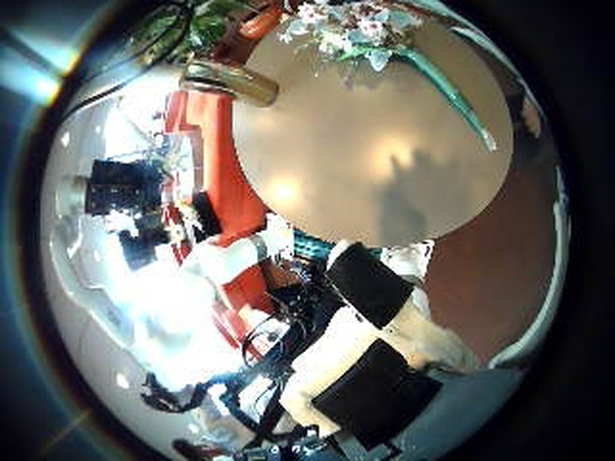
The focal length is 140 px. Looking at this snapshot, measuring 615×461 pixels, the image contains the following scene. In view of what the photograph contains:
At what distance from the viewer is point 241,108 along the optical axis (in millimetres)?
436

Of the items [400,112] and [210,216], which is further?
[210,216]

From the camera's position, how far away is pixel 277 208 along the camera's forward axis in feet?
1.540

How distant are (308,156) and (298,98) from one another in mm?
176

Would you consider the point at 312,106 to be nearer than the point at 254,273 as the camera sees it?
Yes

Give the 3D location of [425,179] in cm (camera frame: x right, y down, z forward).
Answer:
(24.7, -9.5, 22.6)

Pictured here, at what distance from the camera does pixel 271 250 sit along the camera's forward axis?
0.498 m

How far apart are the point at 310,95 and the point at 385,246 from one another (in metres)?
0.434

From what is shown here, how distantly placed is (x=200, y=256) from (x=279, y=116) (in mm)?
471

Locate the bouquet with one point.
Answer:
(385, 43)

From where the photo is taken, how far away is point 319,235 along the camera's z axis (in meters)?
0.409

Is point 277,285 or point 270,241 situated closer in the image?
point 270,241

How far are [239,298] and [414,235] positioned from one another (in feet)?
6.551

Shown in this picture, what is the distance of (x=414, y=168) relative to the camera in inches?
9.21

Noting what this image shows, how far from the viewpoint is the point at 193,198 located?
36.89 inches

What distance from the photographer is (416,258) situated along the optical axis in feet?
1.046

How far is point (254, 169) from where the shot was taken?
482 mm

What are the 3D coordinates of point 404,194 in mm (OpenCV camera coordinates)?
(212, -67, 260)
